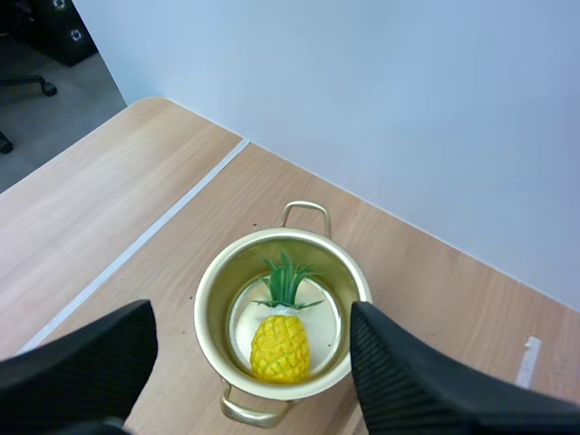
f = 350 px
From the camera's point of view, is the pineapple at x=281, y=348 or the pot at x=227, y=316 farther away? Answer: The pot.
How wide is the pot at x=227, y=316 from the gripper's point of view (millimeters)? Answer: Around 162 mm.
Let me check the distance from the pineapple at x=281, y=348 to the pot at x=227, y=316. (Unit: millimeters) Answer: Around 87 mm.
